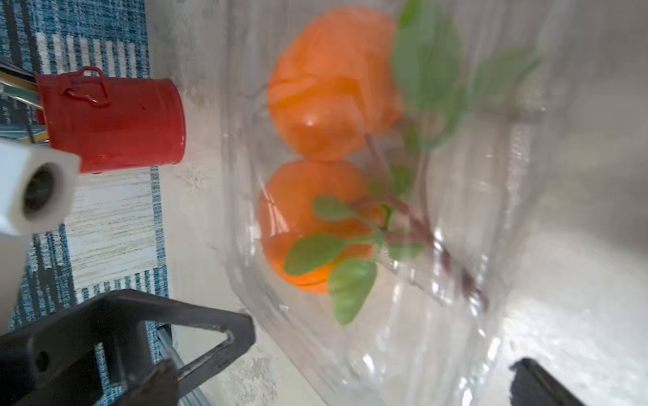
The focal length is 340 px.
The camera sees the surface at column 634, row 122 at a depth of 10.4 cm.
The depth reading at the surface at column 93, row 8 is 45.1 cm.
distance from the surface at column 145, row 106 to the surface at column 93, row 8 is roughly 20.1 cm
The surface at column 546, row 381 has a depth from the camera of 8.1 cm.
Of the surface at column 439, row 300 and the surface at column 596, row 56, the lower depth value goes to the surface at column 596, row 56.
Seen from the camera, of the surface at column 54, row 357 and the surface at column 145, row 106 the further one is the surface at column 145, row 106.
